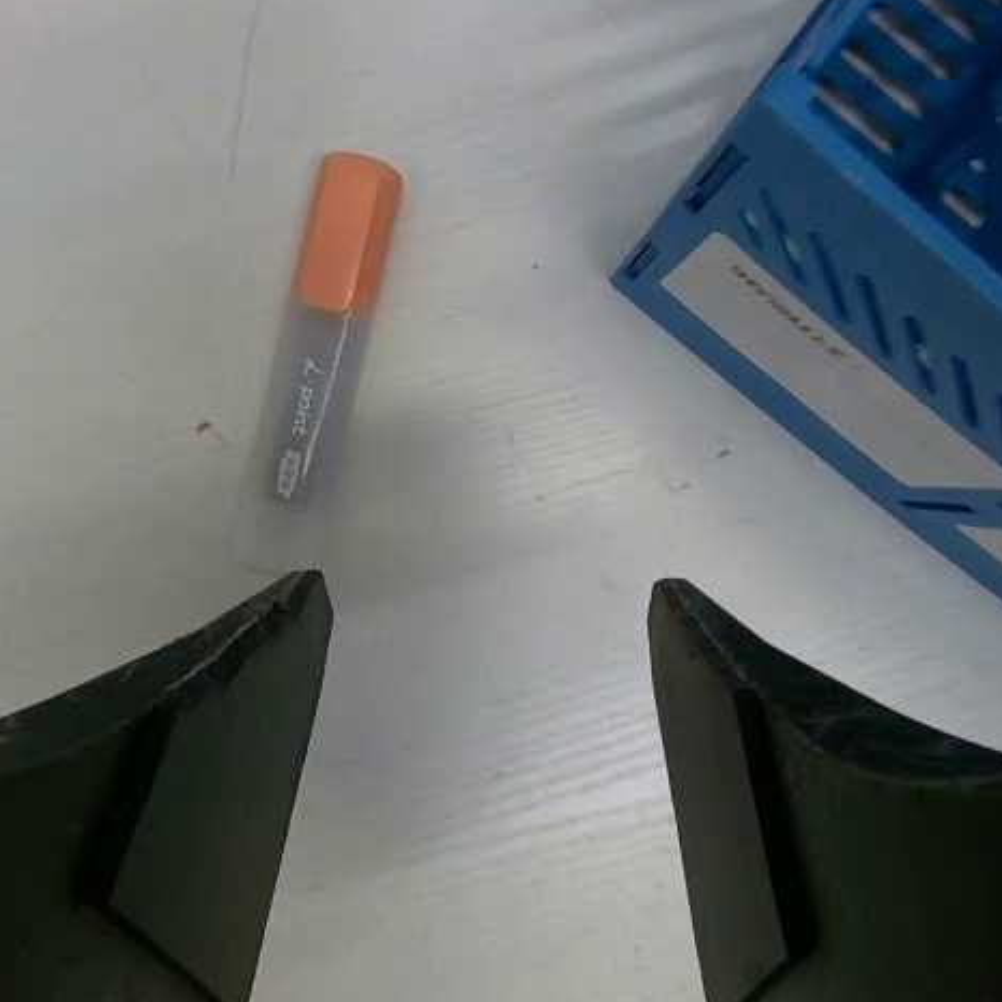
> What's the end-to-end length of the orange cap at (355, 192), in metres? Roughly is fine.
about 0.04 metres
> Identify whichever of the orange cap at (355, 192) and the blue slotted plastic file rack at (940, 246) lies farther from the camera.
the orange cap
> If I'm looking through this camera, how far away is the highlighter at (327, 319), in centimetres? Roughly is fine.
about 24 centimetres
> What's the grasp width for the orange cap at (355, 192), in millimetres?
about 22 millimetres
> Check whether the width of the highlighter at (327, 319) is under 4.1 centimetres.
yes
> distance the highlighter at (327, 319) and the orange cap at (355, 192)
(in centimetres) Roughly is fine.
about 4 centimetres
